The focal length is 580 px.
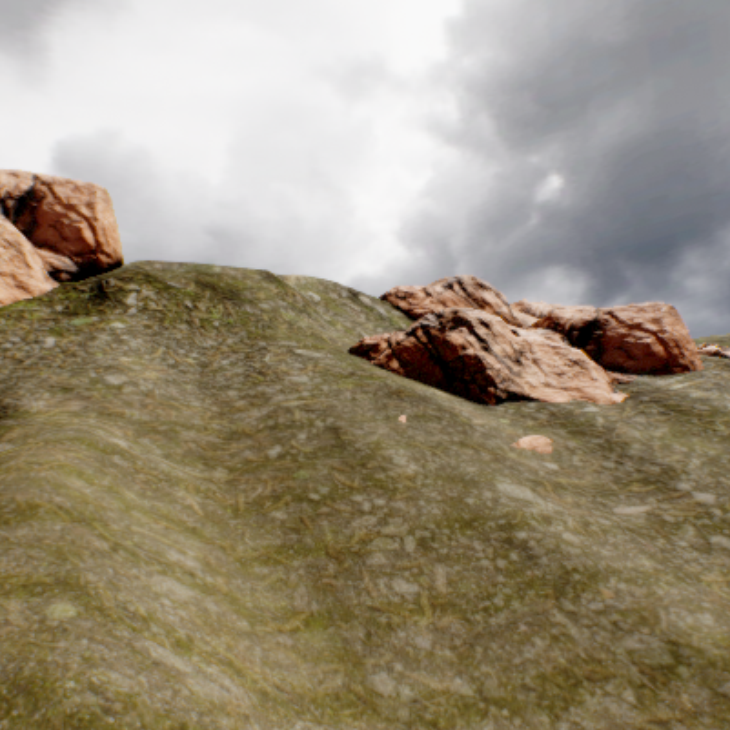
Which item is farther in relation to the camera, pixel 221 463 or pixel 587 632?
pixel 221 463

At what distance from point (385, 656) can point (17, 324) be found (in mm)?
34869

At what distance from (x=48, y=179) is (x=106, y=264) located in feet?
27.4

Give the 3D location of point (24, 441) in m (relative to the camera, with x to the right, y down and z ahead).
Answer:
(-12.53, 2.87, 22.16)

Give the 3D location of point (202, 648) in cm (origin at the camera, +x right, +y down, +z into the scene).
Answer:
(-366, 651, 1343)

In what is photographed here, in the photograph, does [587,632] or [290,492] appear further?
[290,492]

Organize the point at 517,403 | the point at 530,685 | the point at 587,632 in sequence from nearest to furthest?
the point at 530,685, the point at 587,632, the point at 517,403

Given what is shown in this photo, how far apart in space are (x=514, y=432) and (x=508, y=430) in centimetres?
31

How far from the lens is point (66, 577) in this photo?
13.3 metres

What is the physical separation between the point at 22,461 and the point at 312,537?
9.57 metres

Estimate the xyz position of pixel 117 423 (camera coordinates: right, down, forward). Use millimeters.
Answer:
(-11190, 2701, 27075)

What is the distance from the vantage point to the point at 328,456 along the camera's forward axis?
2605 cm

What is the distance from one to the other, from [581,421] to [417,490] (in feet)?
46.6

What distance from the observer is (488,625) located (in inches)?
662

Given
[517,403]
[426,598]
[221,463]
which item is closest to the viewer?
[426,598]

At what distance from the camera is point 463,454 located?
26724mm

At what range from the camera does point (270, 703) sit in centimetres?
1283

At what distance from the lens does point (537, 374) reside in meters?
38.8

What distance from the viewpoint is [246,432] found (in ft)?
94.4

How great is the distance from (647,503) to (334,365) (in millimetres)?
21046

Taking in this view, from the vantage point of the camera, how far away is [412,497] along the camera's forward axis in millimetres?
22729

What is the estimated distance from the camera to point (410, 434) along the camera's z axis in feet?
93.6

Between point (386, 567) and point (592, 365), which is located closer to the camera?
point (386, 567)
